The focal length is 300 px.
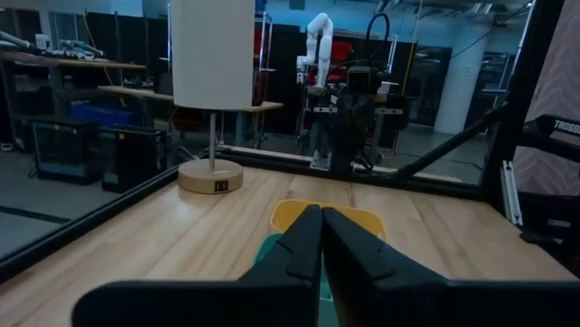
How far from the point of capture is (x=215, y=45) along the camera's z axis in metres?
0.531

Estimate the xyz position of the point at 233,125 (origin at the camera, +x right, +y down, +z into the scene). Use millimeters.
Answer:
(-609, -410, 3179)

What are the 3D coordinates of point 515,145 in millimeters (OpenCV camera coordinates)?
(514, -42, 662)

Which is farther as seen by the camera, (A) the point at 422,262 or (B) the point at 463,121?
(B) the point at 463,121

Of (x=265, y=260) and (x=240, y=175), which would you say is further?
(x=240, y=175)

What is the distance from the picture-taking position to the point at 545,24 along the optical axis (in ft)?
1.922

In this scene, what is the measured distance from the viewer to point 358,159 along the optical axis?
0.777 meters

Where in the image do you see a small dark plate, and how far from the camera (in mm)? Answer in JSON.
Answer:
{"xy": [219, 186], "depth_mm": 598}

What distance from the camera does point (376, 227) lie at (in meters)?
0.418

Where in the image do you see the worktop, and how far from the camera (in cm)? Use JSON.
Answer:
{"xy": [435, 229], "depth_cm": 54.5}

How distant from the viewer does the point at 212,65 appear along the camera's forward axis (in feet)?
1.766

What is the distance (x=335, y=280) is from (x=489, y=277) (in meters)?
0.448

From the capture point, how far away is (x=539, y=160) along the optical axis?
1120 mm

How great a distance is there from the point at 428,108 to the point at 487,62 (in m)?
0.981

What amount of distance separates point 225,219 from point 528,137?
69.8 centimetres

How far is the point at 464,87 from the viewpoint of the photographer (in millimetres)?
4232

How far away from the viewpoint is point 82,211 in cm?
206.0

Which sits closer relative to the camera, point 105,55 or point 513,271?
point 513,271

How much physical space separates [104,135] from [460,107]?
4490mm
